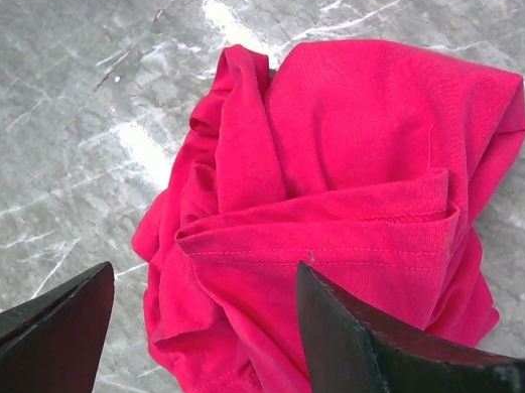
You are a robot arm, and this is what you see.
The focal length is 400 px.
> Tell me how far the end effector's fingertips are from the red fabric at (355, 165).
Approximately 3.7 inches.
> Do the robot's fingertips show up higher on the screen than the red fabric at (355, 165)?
No.
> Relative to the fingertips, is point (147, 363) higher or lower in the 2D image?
Lower.
